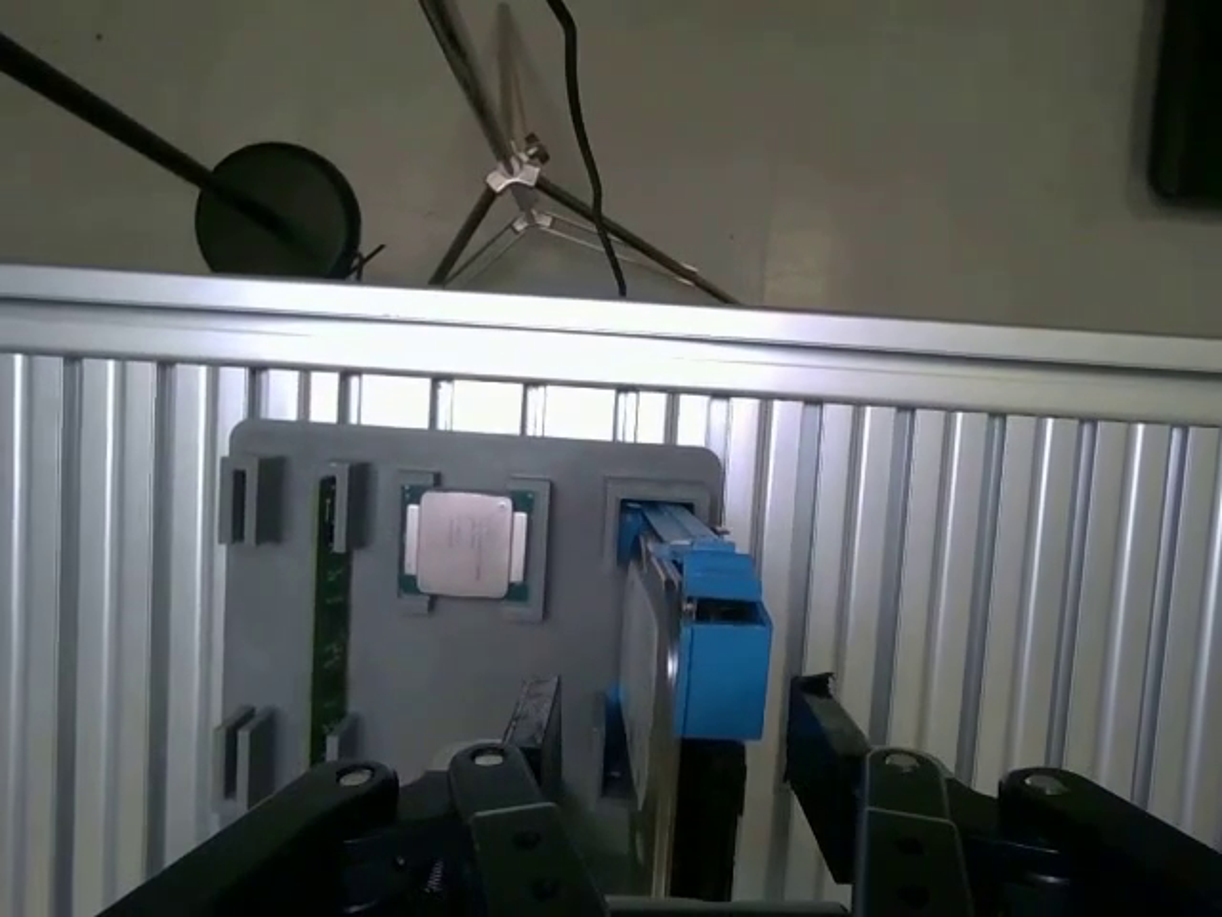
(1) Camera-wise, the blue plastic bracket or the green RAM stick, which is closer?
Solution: The blue plastic bracket.
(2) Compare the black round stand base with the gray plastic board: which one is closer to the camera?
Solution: The gray plastic board.
